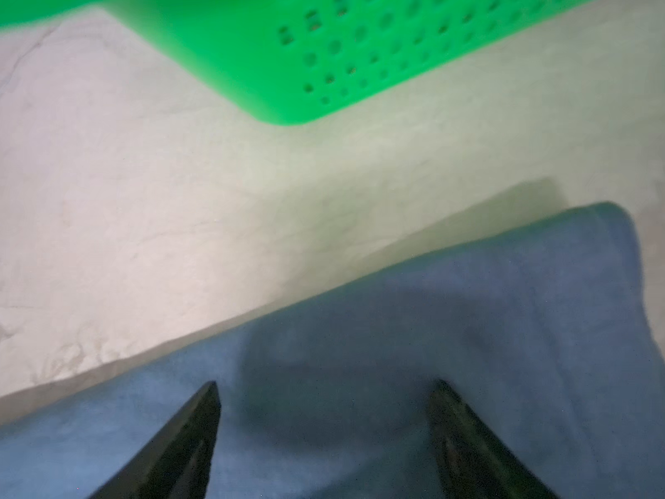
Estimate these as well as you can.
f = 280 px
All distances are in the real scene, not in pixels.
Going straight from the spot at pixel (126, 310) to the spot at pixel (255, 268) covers 6.8 cm.
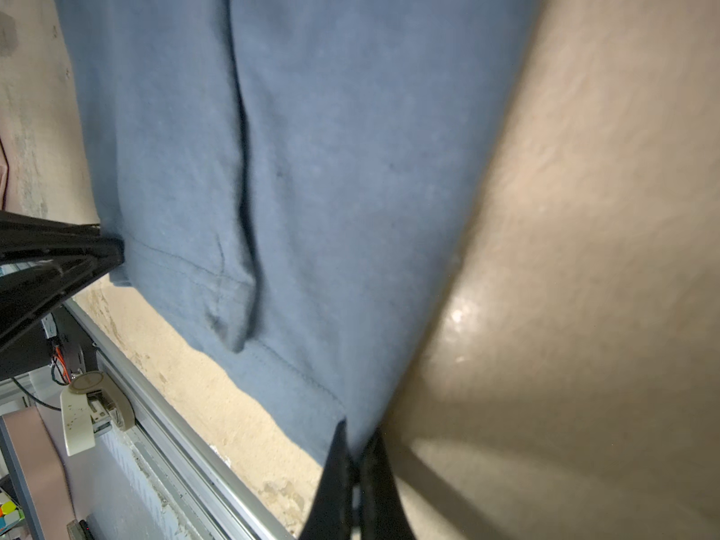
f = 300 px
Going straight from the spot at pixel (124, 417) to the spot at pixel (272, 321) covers 23.0 cm.
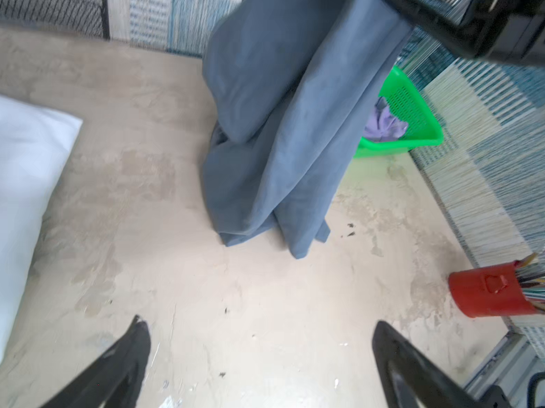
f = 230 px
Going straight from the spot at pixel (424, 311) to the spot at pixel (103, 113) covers 65.9 cm.
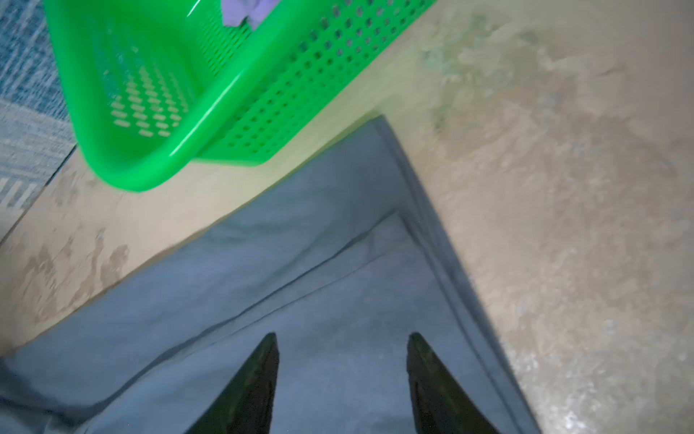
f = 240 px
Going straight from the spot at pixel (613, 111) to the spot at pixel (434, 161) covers 9.2 cm.
